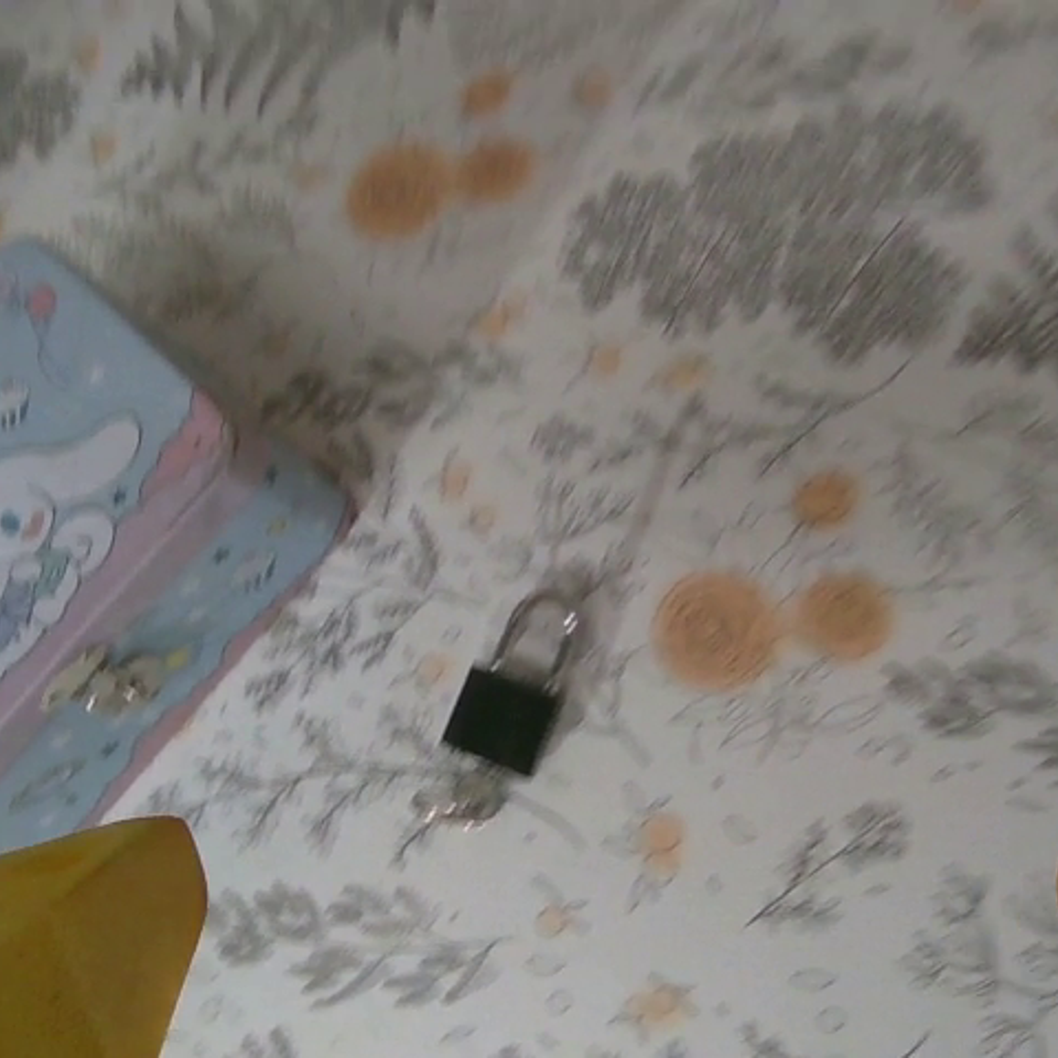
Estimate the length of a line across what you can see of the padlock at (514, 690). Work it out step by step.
True span ≈ 5.8 cm
Opposite edges: (485, 760), (556, 594)
Span in pixels = sqrt((556 - 485)^2 + (760 - 594)^2) = 181 px
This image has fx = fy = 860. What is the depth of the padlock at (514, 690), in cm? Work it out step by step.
Distance = focal length * true span / span in pixels = 860 * 5.8 / 181 = 27.6 cm
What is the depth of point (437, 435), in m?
0.314
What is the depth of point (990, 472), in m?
0.271
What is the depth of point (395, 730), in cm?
28.9
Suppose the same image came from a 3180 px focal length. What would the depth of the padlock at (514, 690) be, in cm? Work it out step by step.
Distance = focal length * true span / span in pixels = 3180 * 5.8 / 181 = 101.9 cm
